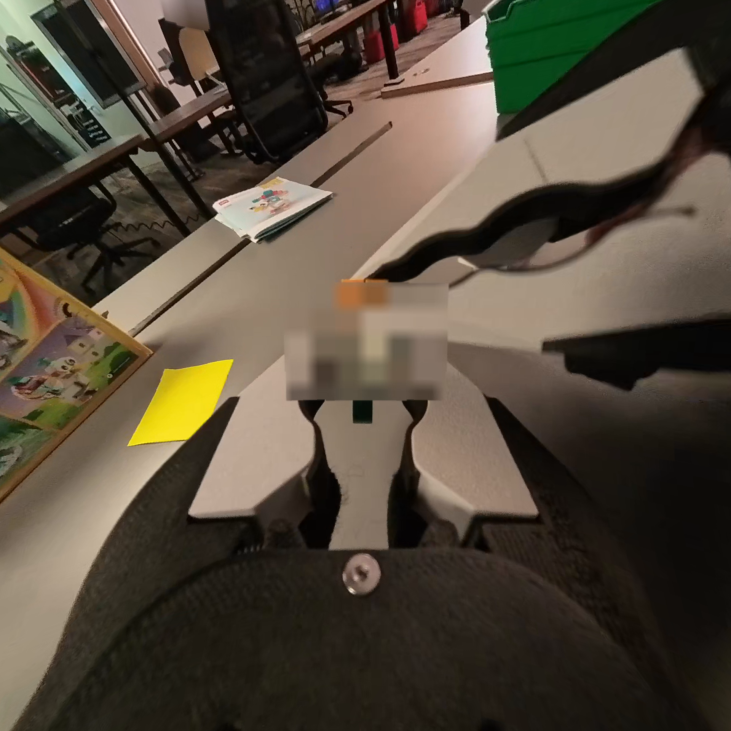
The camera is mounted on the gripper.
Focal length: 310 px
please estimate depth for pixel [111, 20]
Somewhere near 3.143 m.
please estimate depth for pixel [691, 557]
Somewhere near 0.117 m.
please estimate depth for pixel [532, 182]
Somewhere near 0.083 m.
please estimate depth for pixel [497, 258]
Somewhere near 0.132 m.
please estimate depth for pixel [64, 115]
Somewhere near 4.111 m.
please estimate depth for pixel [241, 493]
Somewhere near 0.066 m.
